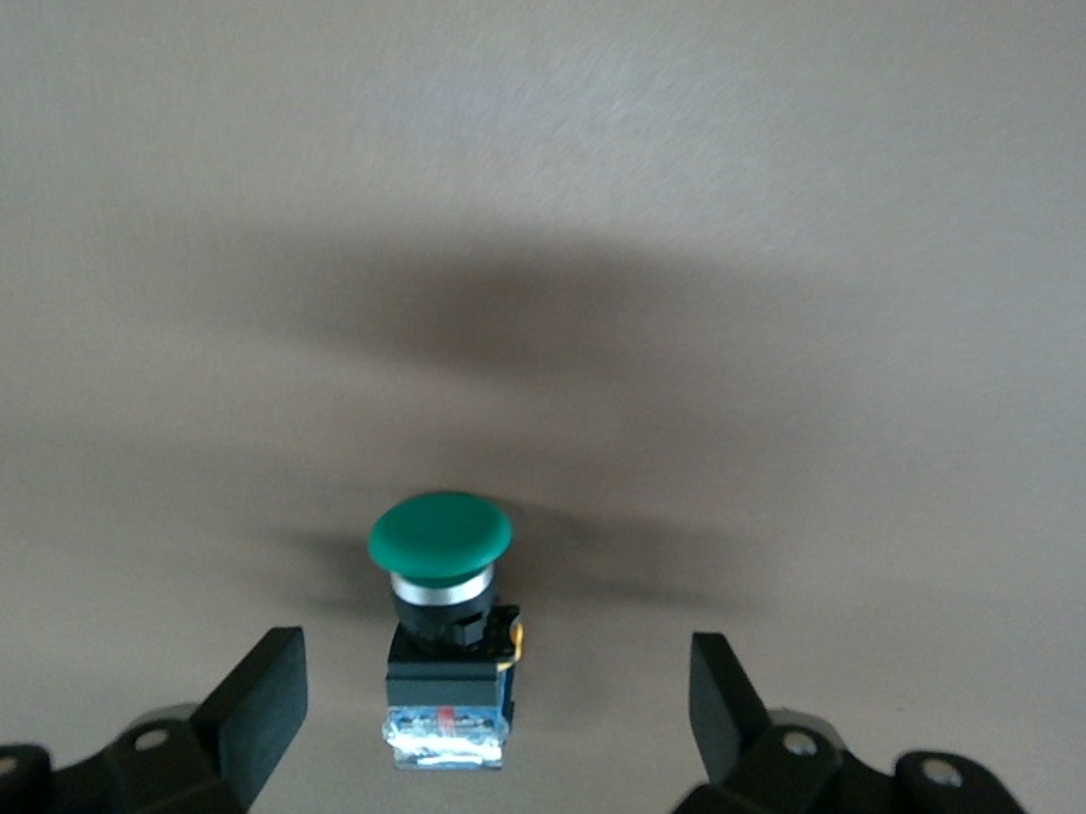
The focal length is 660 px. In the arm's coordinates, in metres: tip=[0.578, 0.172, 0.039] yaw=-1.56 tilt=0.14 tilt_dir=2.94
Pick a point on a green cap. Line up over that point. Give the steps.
Green cap: pixel (438, 535)
Going straight down, the gripper lands at: (515, 561)
Offset right in the picture ≈ -0.019 m
Offset up in the picture ≈ 0.020 m
Picture right, in the arm's axes = (cos(yaw), sin(yaw)) = (cos(-1.56), sin(-1.56)) = (0.011, -1.000)
Picture up, in the arm's axes = (-sin(yaw), cos(yaw)) = (1.000, 0.011)
Move = offset right · picture right + offset up · picture up = -0.019 · (0.011, -1.000) + 0.020 · (1.000, 0.011) = (0.020, 0.019) m
Target = tip + move = (0.578, 0.172) + (0.020, 0.019) = (0.598, 0.191) m
Distance to move = √(0.020² + 0.019²) = 0.028 m
Lined up before the move (within 0.02 m)? 0.028 ≥ 0.02, so no
